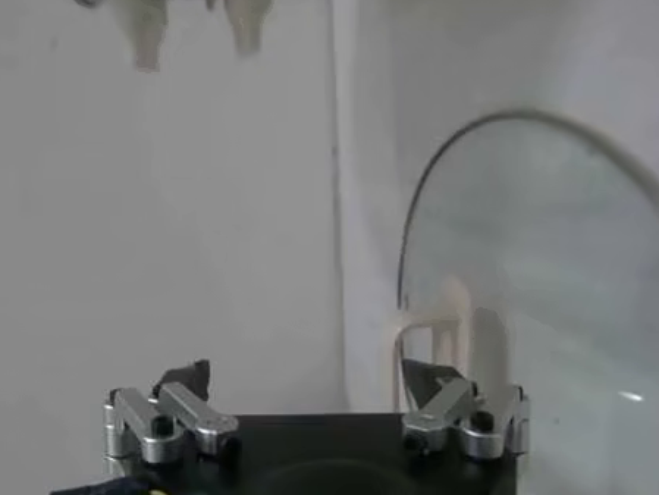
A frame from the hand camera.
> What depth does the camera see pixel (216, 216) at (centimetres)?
approx. 58.3 centimeters
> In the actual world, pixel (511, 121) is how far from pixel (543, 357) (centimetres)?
approx. 11.8 centimeters
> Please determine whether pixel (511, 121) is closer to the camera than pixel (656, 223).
no
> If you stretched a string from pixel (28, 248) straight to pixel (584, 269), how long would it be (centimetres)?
approx. 57.1 centimeters
